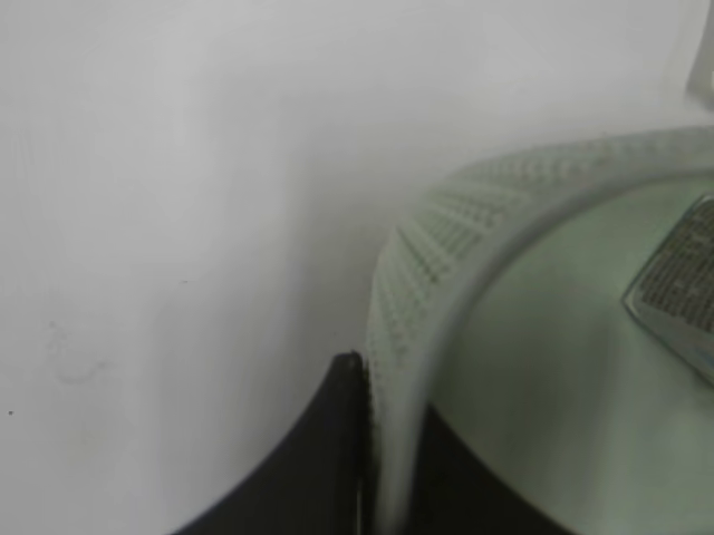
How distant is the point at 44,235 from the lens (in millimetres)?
181

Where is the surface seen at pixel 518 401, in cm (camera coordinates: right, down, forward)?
(5.1, 4.8, 17.7)

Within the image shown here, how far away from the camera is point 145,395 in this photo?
197 millimetres

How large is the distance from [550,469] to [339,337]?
82 mm

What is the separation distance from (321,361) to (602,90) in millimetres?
133

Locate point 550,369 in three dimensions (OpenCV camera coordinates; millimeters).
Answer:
(61, 38, 177)

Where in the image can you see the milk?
[674,285]

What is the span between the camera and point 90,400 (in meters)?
0.196

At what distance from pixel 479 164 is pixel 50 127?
0.138 metres

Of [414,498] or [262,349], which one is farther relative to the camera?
[262,349]

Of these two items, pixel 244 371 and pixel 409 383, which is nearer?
pixel 409 383

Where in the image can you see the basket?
(446, 244)

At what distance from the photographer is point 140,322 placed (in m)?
0.190

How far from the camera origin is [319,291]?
0.629 ft

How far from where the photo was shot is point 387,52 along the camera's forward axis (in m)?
0.176

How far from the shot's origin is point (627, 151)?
180mm

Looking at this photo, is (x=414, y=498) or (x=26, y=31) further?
(x=26, y=31)

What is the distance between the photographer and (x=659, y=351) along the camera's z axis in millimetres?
180

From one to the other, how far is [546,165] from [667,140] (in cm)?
4.2
